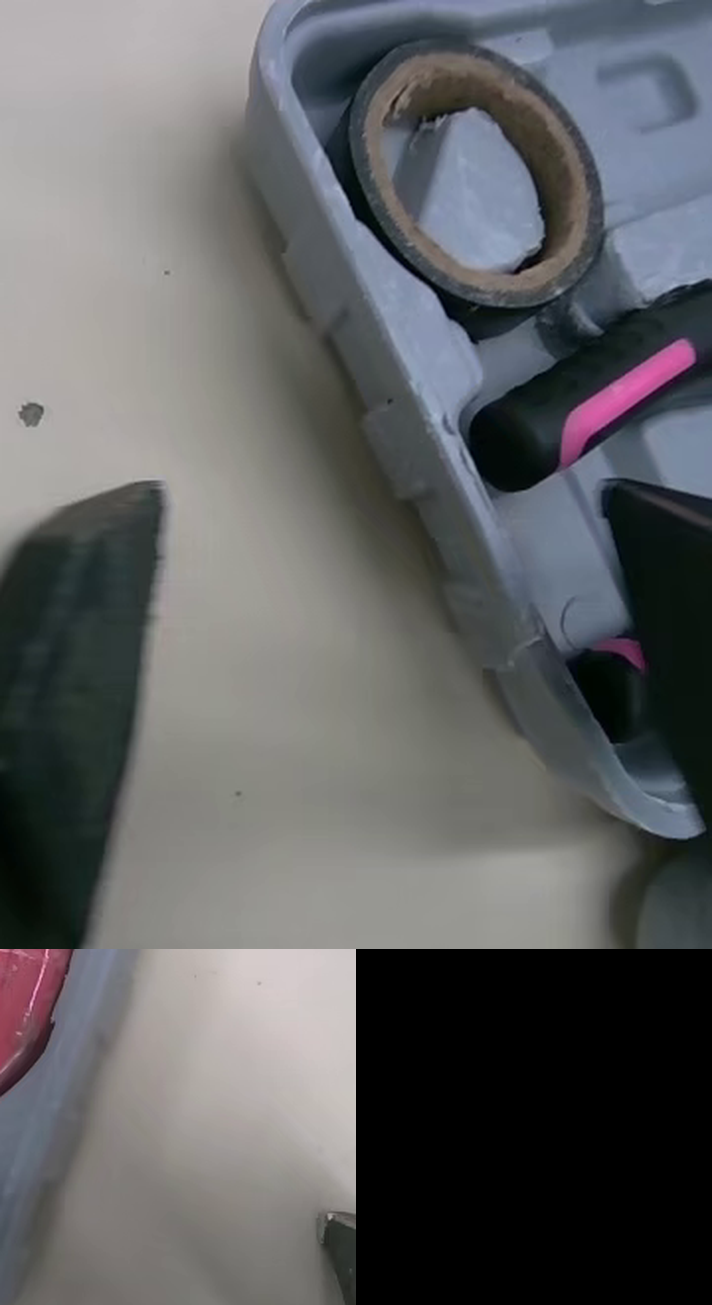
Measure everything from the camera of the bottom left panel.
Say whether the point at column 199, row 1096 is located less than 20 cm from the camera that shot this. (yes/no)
yes
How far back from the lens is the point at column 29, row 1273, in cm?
It's 11.1 cm away.
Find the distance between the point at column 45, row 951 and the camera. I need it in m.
Roughly 0.091 m from the viewpoint.
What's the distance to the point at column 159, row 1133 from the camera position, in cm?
Roughly 11.0 cm.
